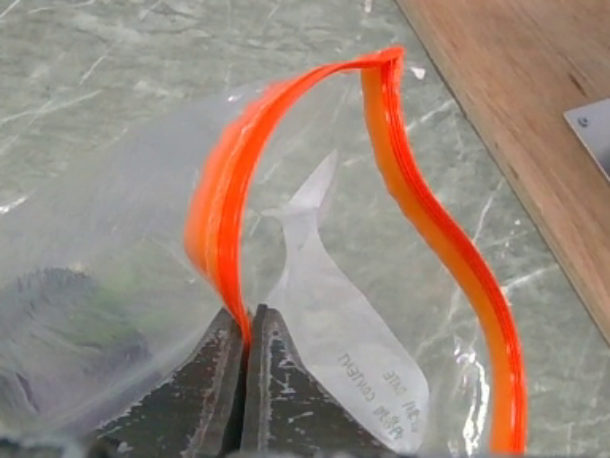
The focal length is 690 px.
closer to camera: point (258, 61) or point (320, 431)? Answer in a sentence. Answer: Between point (258, 61) and point (320, 431), the one more in the foreground is point (320, 431).
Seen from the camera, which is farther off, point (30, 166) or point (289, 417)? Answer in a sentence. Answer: Between point (30, 166) and point (289, 417), the greater distance from the camera belongs to point (30, 166).
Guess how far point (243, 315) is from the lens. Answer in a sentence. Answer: The camera's distance to point (243, 315) comes out to 0.13 m.
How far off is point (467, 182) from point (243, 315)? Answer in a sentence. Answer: The actual distance between point (243, 315) and point (467, 182) is close to 0.38 m.
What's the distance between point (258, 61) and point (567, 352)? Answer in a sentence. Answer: The 3D distance between point (258, 61) and point (567, 352) comes to 0.29 m.
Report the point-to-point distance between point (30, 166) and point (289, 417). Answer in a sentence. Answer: Point (289, 417) lies at a distance from point (30, 166) of about 0.38 m.
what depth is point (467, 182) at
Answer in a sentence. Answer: The z-distance from the camera to point (467, 182) is 0.48 m.
